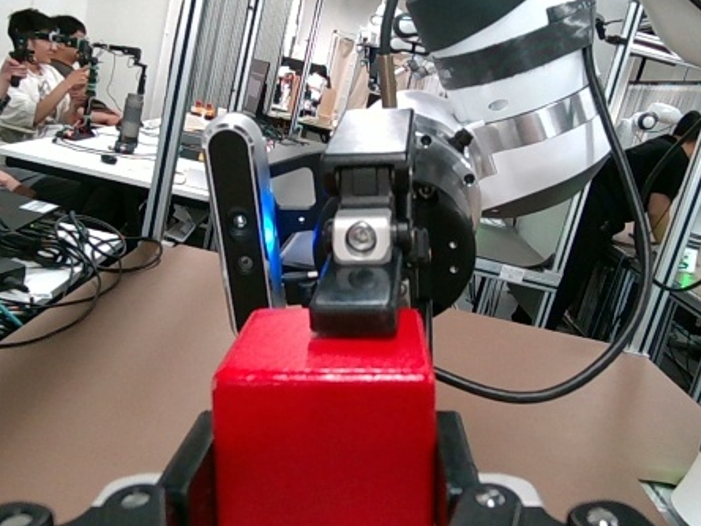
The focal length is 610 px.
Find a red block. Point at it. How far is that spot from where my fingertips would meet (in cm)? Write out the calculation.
Where the fingertips would meet: at (328, 443), depth ≈ 16.4 cm
Red block: at (324, 422), depth ≈ 13.3 cm
Forward = object depth - fingertip depth = 13.3 - 16.4 = -3.1 cm
Right of the fingertips ≈ 0.1 cm
Down from the fingertips ≈ -1.7 cm
Straight-line distance = sqrt(forward^2 + right^2 + down^2) = sqrt((-3.1)^2 + 0.1^2 + (-1.7)^2) = 3.5 cm
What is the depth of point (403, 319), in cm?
16.7
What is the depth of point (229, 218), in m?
0.25
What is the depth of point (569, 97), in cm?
43.5
